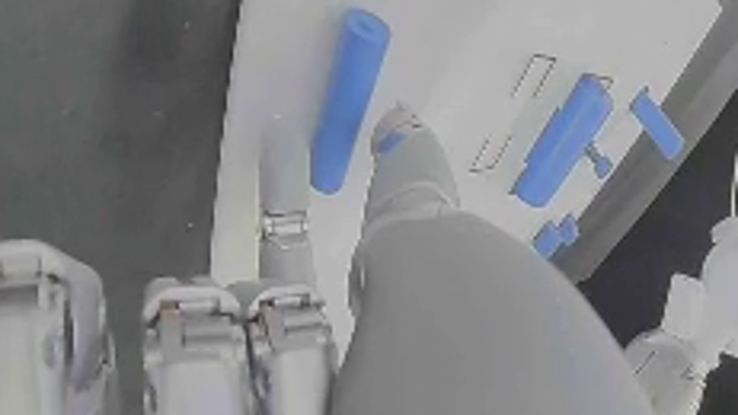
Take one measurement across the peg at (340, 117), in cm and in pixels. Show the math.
Actual size ≈ 5.7 cm
Edges: (319, 192), (370, 14)
Size in pixels = √((370 − 319)² + (192 − 14)²) = 185 px
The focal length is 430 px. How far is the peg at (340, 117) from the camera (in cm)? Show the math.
Depth = focal length × actual size ÷ size in pixels = 430 × 5.7 ÷ 185 = 13.2 cm
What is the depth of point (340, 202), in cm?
18.5
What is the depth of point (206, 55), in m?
0.115
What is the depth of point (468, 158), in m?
0.207
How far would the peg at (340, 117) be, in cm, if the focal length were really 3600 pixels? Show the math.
Depth = focal length × actual size ÷ size in pixels = 3600 × 5.7 ÷ 185 = 110.9 cm
